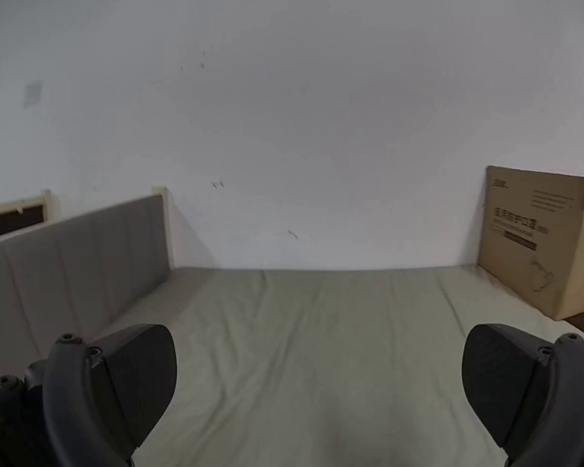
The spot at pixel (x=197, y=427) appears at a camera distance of 44cm.
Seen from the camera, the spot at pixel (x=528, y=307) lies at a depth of 73cm.
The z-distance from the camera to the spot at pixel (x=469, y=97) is 99cm.
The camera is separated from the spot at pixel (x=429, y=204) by 114cm.
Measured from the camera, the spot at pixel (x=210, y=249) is 126cm away.
